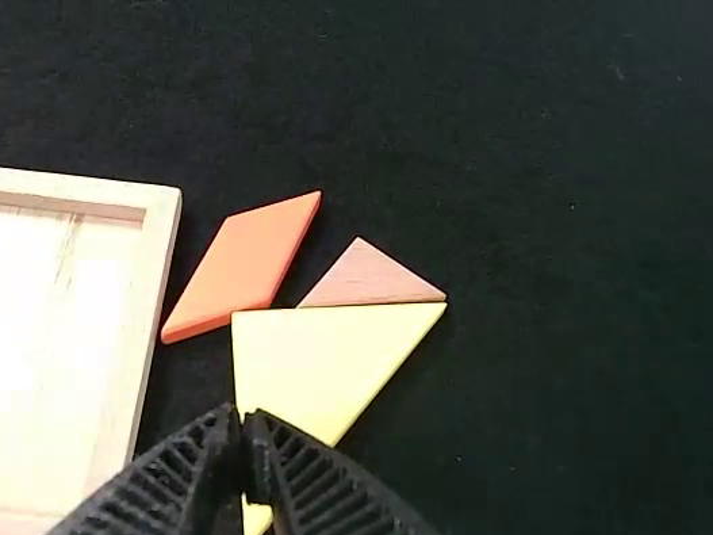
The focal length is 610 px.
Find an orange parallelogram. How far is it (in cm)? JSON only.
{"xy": [245, 264], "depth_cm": 19.4}
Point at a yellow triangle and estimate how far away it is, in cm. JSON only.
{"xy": [313, 358], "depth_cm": 18.8}
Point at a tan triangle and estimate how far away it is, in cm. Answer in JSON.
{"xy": [372, 281], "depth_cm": 19.9}
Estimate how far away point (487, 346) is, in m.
0.194
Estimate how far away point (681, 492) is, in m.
0.175
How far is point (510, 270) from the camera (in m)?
0.203
